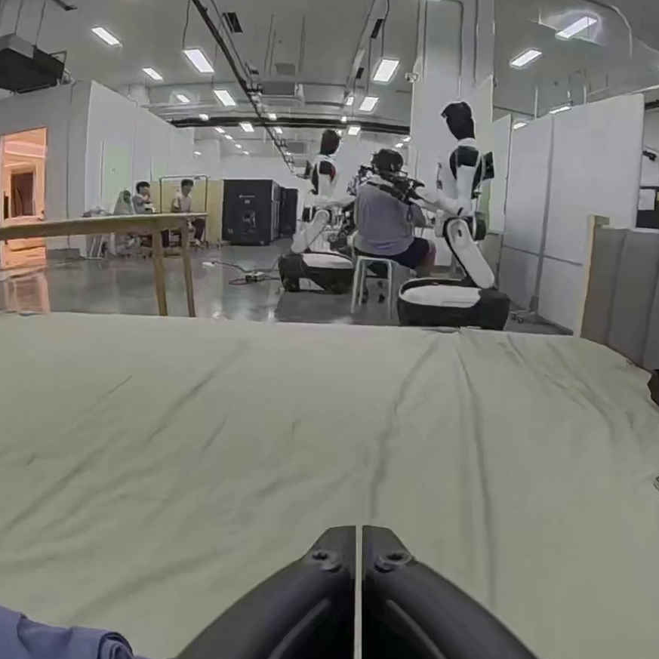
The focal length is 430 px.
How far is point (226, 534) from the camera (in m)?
0.362
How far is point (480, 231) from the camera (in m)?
2.622
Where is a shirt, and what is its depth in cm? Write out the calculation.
Pixel: (384, 223)
Opposite edges: (356, 211), (411, 240)
Apparent size = sqrt((411 - 356)^2 + (240 - 211)^2) = 62 px
Physical size ≈ 45.8 cm
Depth = focal length * physical size / apparent size = 430 * 45.8 / 62 = 317.6 cm
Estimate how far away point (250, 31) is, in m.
6.279
